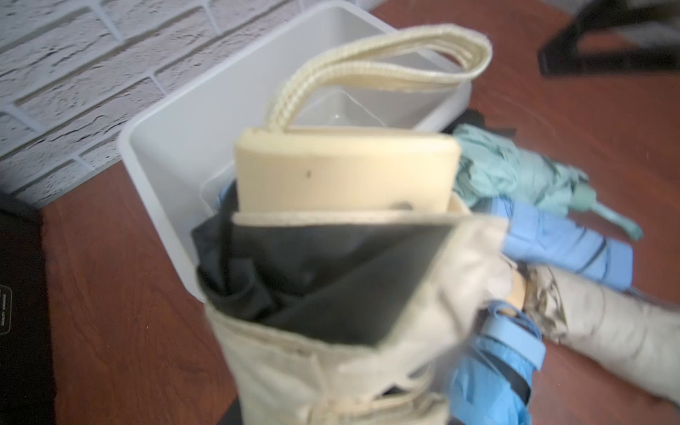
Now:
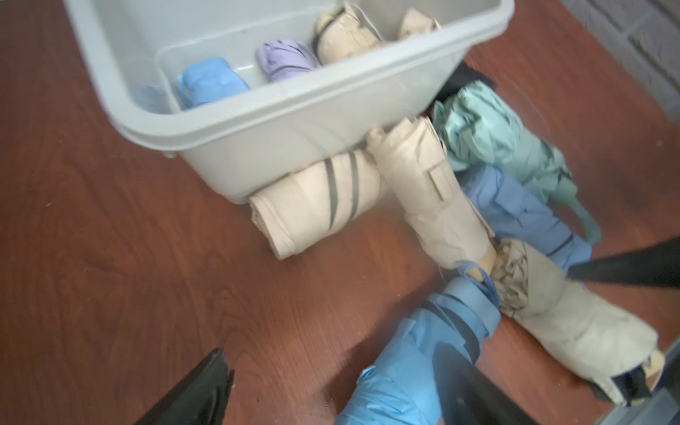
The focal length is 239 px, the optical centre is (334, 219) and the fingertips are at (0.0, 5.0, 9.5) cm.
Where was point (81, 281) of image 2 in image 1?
[181, 385]
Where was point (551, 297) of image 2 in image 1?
[592, 318]
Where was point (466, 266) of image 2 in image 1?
[494, 305]
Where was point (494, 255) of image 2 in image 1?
[523, 283]
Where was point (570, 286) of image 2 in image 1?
[610, 303]
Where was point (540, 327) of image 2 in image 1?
[592, 349]
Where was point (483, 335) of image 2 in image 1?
[530, 371]
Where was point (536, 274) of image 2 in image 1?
[569, 298]
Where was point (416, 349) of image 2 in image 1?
[464, 399]
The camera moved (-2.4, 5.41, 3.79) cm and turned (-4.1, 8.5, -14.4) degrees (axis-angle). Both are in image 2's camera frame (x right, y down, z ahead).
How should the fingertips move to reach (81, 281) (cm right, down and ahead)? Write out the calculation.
In image 1: (181, 385)
Lens distortion: small, but non-square pixels can throw off triangulation
Estimated depth: about 21.7 cm
Right of the camera: about -23.1 cm
Down from the camera: about 5.3 cm
From the fingertips = (right, down, depth) - fingertips = (-23.1, 5.3, 21.7) - (0.0, 5.0, 9.5) = (-23.1, 0.3, 12.2) cm
Between the fingers? no
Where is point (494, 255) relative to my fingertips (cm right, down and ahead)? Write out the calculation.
In image 1: (523, 283)
Lens distortion: small
With the camera's turn undone = (523, 283) rotated by (4.1, -8.5, 14.4) degrees = (452, 296)
Shift in x = 452 - 494 = -42 px
Pixels from centre = 452 - 334 = 118 px
Depth = (focal length * move right - pixels from centre * move ahead) / shift = (239 * (-2.4) - 118 * 3.79) / (-42) = (-573.6 - 447.22) / (-42) = -1020.82 / (-42) = 24.3 cm
Right of the camera: about 16.3 cm
Down from the camera: about 3.5 cm
From the fingertips = (right, down, depth) - fingertips = (16.3, 3.5, 24.3) - (0.0, 5.0, 9.5) = (16.3, -1.5, 14.8) cm
Between the fingers? no
